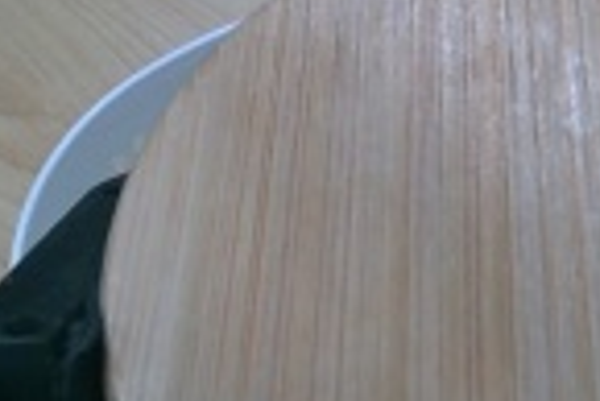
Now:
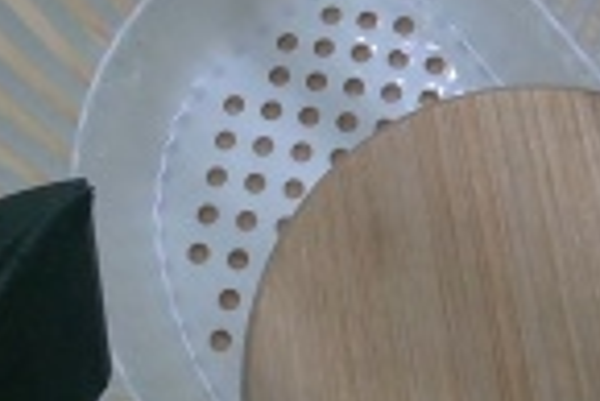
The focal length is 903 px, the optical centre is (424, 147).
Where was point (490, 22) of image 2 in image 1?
hidden
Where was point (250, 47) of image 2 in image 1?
hidden
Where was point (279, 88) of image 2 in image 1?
hidden
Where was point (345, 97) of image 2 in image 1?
hidden
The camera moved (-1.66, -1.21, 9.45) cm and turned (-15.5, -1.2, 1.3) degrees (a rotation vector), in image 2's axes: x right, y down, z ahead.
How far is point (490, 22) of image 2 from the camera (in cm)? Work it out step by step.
In image 1: hidden, so can't triangulate
Estimated depth ≈ 20.2 cm
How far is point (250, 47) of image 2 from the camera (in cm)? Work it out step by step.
In image 1: hidden, so can't triangulate
Estimated depth ≈ 20.6 cm
